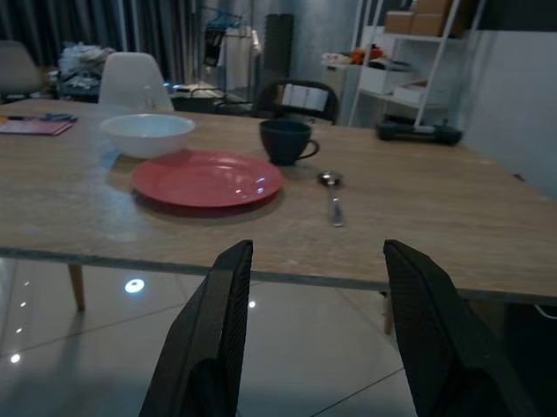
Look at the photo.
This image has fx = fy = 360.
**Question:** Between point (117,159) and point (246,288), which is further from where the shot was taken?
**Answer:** point (117,159)

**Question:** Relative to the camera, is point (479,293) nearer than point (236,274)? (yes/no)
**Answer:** No

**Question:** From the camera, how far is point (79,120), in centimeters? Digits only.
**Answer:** 79.6

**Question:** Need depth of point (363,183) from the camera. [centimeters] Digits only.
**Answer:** 58.0

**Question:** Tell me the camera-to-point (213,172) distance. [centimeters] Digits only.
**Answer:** 55.5

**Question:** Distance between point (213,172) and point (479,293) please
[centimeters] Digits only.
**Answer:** 38.5

